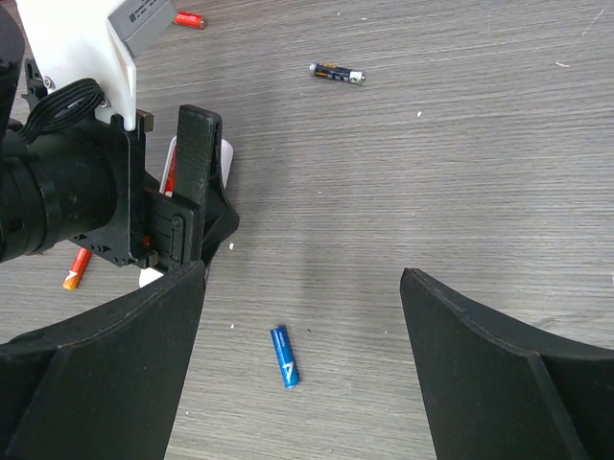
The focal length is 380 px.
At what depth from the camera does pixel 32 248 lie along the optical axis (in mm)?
171

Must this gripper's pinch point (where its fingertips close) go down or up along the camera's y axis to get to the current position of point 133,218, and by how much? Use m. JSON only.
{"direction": "up", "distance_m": 0.024}

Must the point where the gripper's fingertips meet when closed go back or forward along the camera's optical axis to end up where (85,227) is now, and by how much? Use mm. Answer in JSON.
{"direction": "forward", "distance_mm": 46}

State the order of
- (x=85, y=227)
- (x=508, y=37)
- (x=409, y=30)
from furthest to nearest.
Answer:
(x=409, y=30), (x=508, y=37), (x=85, y=227)

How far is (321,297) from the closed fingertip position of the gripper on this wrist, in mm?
128

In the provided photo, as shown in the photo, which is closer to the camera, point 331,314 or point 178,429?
point 331,314

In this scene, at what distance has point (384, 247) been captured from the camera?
0.265m

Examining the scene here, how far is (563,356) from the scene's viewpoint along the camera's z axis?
6.1 centimetres

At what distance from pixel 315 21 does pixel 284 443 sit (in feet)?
1.063

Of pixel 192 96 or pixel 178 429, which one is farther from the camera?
pixel 192 96

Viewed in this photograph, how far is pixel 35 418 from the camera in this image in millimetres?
60

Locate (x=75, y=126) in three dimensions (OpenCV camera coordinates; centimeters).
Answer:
(-12.1, -5.3, 19.3)

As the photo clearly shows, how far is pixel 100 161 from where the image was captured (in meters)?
0.192

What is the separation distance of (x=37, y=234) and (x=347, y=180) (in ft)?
0.626

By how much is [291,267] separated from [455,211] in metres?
0.123

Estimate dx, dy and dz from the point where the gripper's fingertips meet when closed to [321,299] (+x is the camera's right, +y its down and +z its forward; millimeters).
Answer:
(12, 33, 123)

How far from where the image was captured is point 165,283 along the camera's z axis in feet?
0.391

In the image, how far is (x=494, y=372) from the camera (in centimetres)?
7.7

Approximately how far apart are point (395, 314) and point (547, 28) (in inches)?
8.69

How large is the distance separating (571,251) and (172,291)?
238 mm

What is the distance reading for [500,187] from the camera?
24.9 centimetres

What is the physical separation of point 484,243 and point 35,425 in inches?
9.74

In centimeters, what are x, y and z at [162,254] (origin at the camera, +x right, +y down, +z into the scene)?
(-8.5, 1.5, 21.9)

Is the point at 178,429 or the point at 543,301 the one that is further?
the point at 178,429

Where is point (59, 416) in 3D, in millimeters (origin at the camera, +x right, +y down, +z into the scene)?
(-43, 33, 65)

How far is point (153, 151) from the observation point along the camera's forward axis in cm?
32.9

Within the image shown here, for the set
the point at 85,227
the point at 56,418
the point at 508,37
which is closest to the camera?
the point at 56,418
